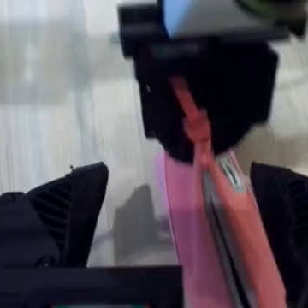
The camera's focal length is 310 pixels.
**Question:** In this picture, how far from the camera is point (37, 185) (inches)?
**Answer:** ~13.8 in

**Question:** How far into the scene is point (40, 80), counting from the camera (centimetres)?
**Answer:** ~36.8 cm

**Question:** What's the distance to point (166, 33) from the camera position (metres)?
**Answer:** ~0.158 m

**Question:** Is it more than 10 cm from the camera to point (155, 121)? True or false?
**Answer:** True

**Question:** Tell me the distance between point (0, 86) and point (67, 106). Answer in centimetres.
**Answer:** ~8.7 cm

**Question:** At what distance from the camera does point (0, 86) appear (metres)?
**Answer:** ~0.375 m

